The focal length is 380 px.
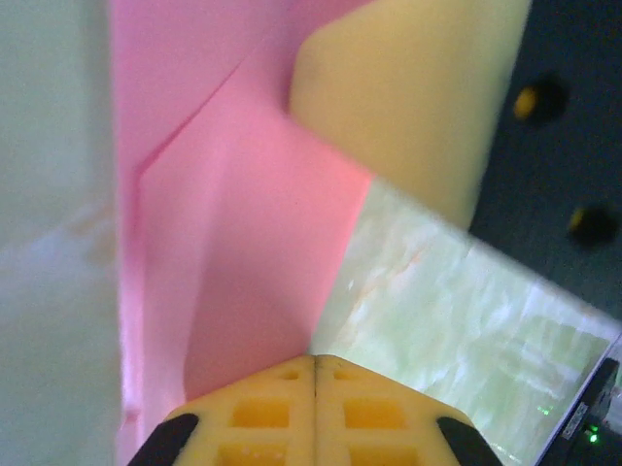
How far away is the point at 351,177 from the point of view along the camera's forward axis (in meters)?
0.088

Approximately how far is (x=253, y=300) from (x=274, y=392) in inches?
0.72

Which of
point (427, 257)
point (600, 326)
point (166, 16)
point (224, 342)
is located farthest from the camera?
point (600, 326)

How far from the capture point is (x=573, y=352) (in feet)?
0.915

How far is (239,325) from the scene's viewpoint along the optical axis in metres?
0.078

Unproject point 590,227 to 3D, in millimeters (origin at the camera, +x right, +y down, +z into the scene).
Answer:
(36, -1, 48)

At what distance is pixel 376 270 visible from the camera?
0.335 ft

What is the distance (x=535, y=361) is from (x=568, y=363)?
0.262 feet

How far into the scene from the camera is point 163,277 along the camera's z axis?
0.065 metres

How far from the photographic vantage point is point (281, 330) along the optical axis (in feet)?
0.279

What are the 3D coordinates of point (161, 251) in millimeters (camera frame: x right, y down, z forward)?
(-25, 3, 64)

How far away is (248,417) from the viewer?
0.071m

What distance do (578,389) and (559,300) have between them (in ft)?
0.538

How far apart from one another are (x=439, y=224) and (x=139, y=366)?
0.295ft

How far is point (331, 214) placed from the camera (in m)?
0.087

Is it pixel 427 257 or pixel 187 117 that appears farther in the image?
pixel 427 257

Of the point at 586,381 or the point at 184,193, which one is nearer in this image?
the point at 184,193
